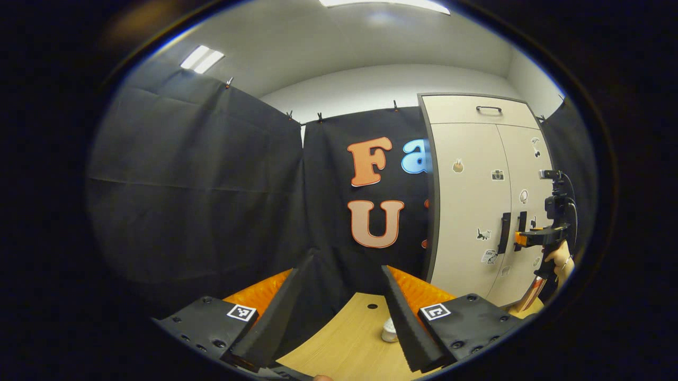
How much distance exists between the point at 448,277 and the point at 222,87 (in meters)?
1.267

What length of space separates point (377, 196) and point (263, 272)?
794 millimetres

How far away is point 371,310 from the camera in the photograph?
756 mm

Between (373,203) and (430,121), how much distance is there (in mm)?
649

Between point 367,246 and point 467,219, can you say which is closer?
point 467,219

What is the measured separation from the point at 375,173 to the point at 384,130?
0.336 meters

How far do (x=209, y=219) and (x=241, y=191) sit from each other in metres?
0.209

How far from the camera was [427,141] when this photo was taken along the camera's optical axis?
0.527 m

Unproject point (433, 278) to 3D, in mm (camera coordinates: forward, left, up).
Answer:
(436, -319, -325)

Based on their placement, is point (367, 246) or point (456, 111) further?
point (367, 246)

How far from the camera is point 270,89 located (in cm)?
223.7

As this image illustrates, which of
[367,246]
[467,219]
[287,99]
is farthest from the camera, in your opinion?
[287,99]

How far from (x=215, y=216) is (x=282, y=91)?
107.46 inches

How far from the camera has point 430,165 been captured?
0.513 meters

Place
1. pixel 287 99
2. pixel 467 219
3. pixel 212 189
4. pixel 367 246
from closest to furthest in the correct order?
pixel 467 219
pixel 212 189
pixel 367 246
pixel 287 99

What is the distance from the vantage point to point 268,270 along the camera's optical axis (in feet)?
2.339

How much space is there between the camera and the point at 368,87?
1713mm

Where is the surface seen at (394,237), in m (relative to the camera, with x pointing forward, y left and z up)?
(0.940, -0.333, -0.301)

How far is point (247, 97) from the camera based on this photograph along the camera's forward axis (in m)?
0.667

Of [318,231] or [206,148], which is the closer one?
[206,148]

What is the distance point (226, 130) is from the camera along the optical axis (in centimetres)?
57.7

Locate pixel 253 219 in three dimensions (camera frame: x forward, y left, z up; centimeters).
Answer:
(70.3, 38.9, -14.1)

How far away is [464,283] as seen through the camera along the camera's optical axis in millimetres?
370
